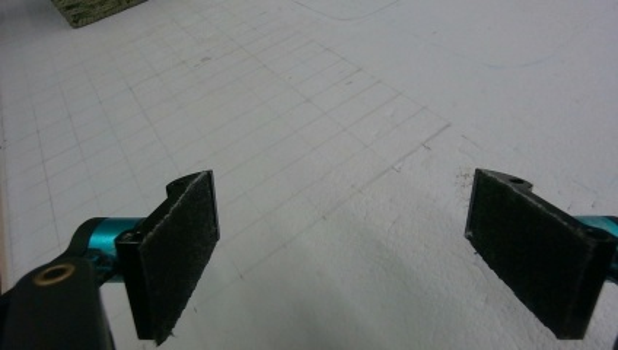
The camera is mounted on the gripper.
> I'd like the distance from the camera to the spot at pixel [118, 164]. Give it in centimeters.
20.2 centimeters.
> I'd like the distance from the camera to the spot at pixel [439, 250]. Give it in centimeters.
14.0 centimeters.
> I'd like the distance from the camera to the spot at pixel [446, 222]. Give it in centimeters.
14.8 centimeters.
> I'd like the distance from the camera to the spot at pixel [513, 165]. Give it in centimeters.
16.2 centimeters.
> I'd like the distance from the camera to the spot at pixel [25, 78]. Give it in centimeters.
28.9 centimeters.
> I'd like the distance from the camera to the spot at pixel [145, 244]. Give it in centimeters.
6.4 centimeters.
